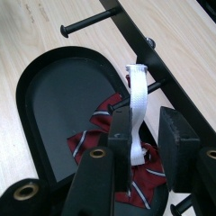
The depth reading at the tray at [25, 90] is 325 millimeters.
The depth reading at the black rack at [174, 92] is 120 millimeters.
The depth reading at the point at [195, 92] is 327 millimeters.
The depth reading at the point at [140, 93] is 103 millimeters.
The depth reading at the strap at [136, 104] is 103 millimeters.
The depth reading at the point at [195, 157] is 69 millimeters.
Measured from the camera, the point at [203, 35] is 376 millimeters away.
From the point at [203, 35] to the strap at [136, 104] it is 356 millimeters.
